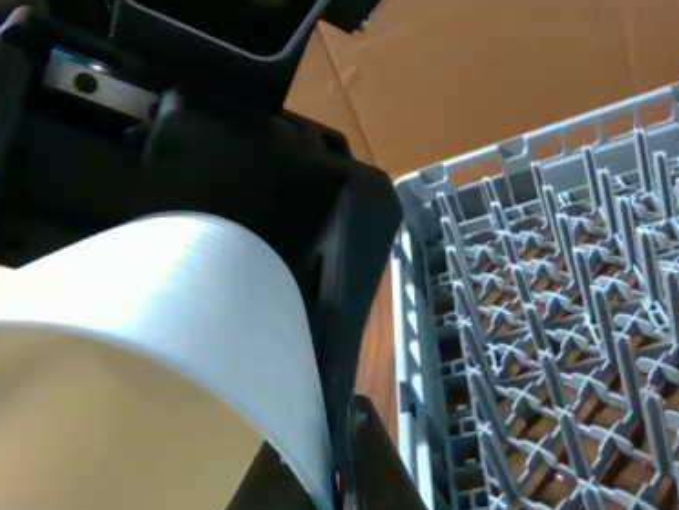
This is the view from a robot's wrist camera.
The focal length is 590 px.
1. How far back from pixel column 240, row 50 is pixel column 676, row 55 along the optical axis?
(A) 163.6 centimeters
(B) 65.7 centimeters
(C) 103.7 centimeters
B
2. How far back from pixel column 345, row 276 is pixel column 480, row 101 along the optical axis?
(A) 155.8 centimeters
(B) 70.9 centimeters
B
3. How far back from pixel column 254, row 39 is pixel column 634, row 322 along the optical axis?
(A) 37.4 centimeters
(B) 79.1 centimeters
A
